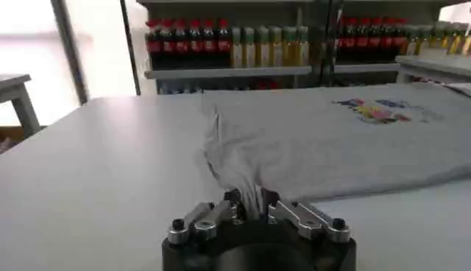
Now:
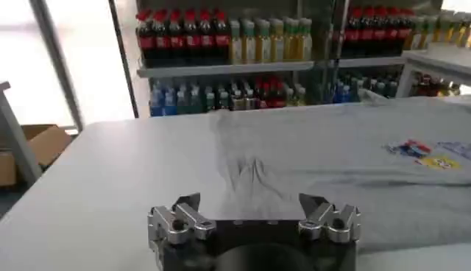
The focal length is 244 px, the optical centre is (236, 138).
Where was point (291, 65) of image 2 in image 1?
[290, 69]
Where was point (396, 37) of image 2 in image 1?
[391, 45]
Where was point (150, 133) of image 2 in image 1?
[144, 105]
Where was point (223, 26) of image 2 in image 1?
[225, 32]
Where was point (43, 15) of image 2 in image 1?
[65, 25]
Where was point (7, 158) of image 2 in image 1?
hidden
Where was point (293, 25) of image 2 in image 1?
[290, 32]
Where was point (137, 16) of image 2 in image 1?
[147, 23]
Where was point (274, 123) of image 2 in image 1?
[255, 100]
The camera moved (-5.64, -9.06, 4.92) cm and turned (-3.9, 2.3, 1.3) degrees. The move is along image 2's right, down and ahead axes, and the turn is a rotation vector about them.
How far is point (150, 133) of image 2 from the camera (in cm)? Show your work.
In image 1: (144, 105)
Lens distortion: small
Corrected for the turn = (144, 105) rotated by (3.9, -2.3, -1.3) degrees = (131, 89)
Parallax in y = 89 - 133 = -44 px
Pixels from centre = 89 - 138 = -49 px
Depth = (focal length * move down - pixels from centre * move ahead) / parallax = (244 * (-9.06) - (-49) * 4.92) / (-44) = (-2210.64 - (-241.08)) / (-44) = -1969.56 / (-44) = 44.8 cm
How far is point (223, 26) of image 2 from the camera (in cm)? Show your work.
In image 1: (225, 32)
Lens distortion: small
Corrected for the turn = (225, 32) rotated by (3.9, -2.3, -1.3) degrees = (212, 12)
Parallax in y = 12 - 26 = -14 px
Pixels from centre = 12 - 138 = -126 px
Depth = (focal length * move down - pixels from centre * move ahead) / parallax = (244 * (-9.06) - (-126) * 4.92) / (-14) = (-2210.64 - (-619.92)) / (-14) = -1590.72 / (-14) = 113.6 cm
